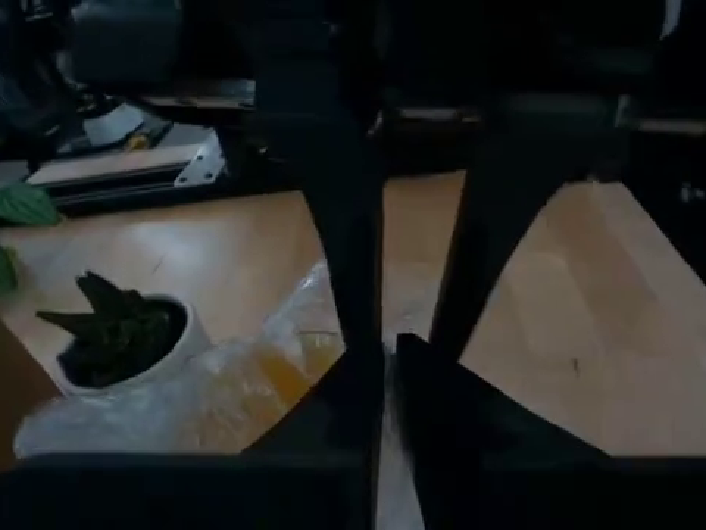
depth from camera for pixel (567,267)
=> 347 millimeters
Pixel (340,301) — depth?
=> 129 millimeters
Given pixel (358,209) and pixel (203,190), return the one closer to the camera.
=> Pixel (358,209)
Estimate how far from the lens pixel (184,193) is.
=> 519 millimeters
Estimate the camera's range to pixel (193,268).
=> 425 millimeters
